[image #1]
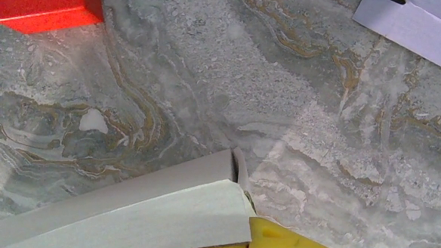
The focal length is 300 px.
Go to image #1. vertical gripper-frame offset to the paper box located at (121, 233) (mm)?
13 millimetres up
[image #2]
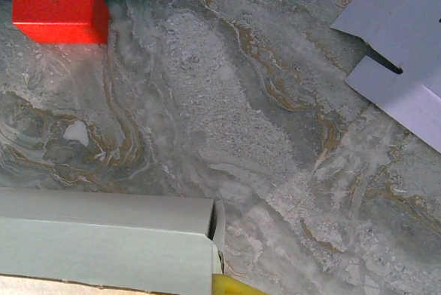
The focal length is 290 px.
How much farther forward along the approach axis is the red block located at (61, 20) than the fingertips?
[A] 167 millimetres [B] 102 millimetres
A
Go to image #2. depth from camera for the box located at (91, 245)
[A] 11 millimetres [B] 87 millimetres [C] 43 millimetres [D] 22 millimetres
B
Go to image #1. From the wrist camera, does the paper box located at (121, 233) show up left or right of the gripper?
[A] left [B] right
A
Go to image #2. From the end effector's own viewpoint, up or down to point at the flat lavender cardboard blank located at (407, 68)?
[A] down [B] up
B
